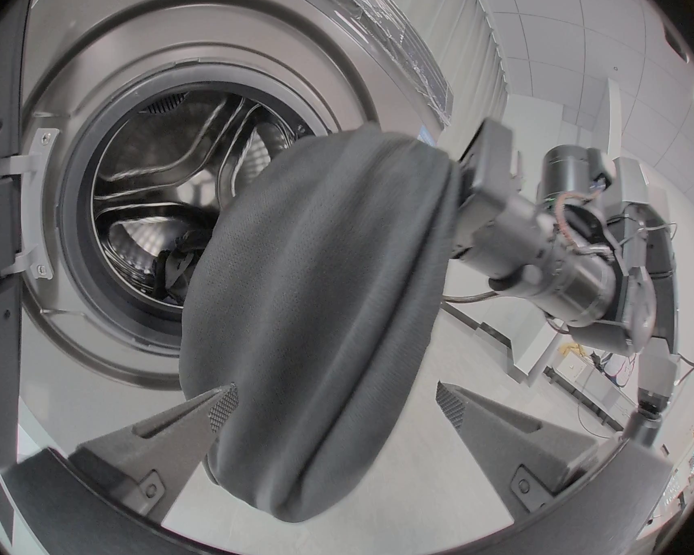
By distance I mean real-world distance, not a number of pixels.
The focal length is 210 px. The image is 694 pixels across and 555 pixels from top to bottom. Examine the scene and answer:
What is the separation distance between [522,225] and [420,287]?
0.219 ft

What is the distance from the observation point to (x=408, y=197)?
83 millimetres

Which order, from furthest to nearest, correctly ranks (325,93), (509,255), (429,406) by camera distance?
(429,406), (325,93), (509,255)

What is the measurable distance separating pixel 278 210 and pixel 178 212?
41.5cm

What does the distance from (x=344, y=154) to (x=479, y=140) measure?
6.2cm

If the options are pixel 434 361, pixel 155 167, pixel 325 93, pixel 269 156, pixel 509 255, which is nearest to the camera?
pixel 509 255

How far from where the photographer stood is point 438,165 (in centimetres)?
8.3

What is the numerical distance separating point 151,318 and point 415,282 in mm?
291

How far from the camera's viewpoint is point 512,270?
10.3 cm

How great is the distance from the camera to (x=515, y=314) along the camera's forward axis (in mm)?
1950

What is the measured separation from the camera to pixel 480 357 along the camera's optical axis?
1.412 meters

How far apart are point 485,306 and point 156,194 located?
266.7 centimetres

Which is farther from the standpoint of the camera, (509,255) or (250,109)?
(250,109)

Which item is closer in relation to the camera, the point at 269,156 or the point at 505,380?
the point at 269,156

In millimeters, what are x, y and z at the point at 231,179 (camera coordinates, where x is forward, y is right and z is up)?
(385, -245, 213)

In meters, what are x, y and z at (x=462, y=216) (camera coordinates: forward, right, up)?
(0.084, 0.050, 0.026)

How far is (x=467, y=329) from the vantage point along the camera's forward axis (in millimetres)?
1951

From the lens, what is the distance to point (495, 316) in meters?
2.069

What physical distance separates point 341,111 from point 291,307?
0.767 ft

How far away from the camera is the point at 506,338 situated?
200.9cm

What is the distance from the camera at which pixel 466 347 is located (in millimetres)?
1490

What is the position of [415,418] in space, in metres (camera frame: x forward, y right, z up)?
(0.655, 0.255, -0.506)

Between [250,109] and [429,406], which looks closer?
[250,109]
